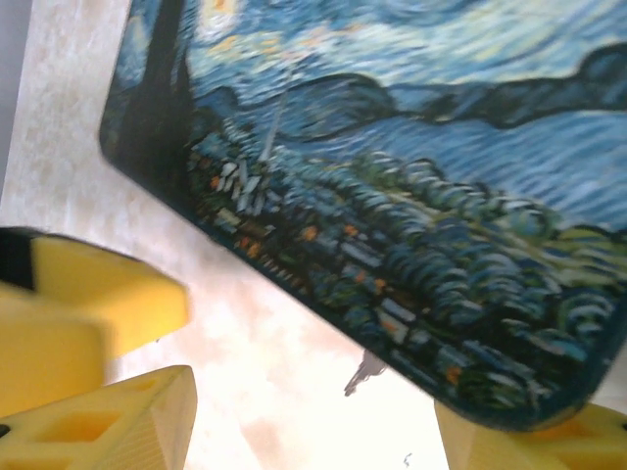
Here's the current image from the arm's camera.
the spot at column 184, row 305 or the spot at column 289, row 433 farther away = spot at column 289, row 433
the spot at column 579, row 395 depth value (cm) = 5.4
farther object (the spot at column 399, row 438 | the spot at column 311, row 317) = spot at column 311, row 317
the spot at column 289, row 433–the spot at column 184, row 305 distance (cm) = 8.1
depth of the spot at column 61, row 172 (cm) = 38.7
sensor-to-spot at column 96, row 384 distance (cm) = 8.4
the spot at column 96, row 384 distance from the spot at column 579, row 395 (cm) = 9.1
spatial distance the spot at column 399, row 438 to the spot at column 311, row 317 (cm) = 6.0
